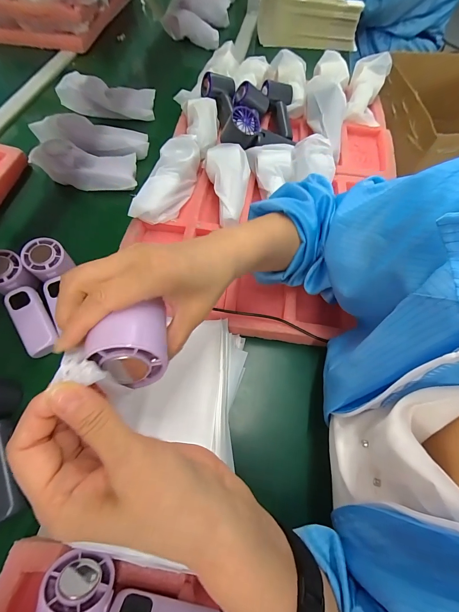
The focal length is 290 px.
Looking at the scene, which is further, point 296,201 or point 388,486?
point 296,201

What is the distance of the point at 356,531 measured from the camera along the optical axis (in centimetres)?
22.4

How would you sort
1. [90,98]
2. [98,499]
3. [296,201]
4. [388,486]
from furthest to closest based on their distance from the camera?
[90,98] → [296,201] → [388,486] → [98,499]

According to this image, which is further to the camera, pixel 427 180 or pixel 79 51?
pixel 79 51

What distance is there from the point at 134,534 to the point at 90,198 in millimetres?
544

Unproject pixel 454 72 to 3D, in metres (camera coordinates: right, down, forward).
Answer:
(0.809, -0.837, 1.029)

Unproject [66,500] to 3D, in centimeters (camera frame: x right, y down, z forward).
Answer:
(-7.9, 9.4, 13.8)

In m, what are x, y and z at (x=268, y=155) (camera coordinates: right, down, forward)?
(0.066, -0.254, 0.483)

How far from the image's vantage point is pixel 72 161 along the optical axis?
491mm

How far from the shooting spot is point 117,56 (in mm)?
830

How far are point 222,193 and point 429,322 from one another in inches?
14.05

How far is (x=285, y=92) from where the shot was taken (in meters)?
0.583

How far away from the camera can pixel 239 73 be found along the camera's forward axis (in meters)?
0.593

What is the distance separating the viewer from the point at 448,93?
1099mm

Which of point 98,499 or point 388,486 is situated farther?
point 388,486

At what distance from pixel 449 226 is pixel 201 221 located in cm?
35.3

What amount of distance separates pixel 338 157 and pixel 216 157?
0.232 meters

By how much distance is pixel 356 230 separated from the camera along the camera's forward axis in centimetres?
27.7

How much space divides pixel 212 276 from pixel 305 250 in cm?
15.9

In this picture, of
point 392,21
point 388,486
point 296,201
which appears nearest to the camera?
point 388,486

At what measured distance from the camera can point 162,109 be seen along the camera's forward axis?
1.017 m

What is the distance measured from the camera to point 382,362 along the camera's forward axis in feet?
0.726

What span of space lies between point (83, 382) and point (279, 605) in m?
0.167
